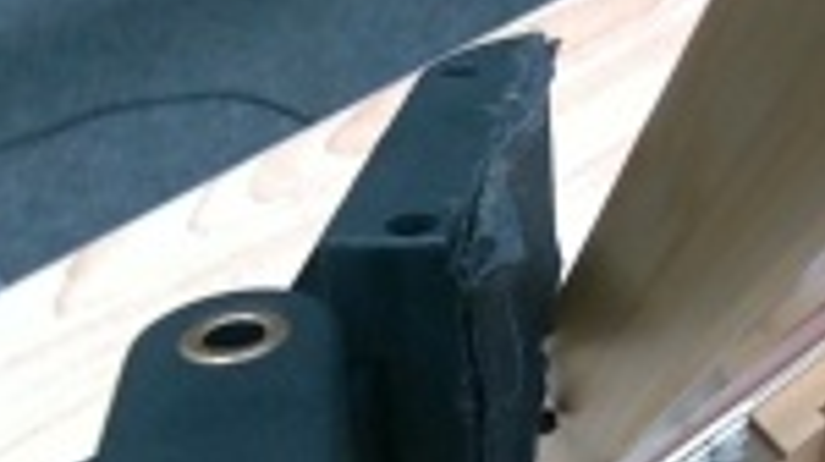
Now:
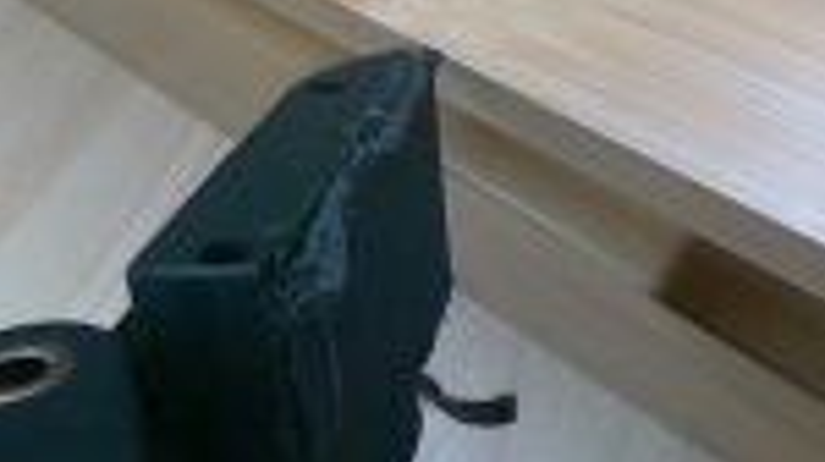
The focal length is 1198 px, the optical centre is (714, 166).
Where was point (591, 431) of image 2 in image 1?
out of view
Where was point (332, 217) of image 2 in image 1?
on the gripper
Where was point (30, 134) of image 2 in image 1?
out of view
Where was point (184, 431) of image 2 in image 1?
on the gripper
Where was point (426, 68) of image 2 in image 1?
on the gripper
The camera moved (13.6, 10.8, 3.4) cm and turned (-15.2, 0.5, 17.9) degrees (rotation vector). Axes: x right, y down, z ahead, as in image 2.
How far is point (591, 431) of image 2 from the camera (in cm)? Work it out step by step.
Match in image 1: out of view, so can't triangulate
Depth ≈ 19.3 cm
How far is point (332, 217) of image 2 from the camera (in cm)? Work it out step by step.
Match in image 1: it moves with the camera, so can't triangulate
Depth ≈ 8.0 cm
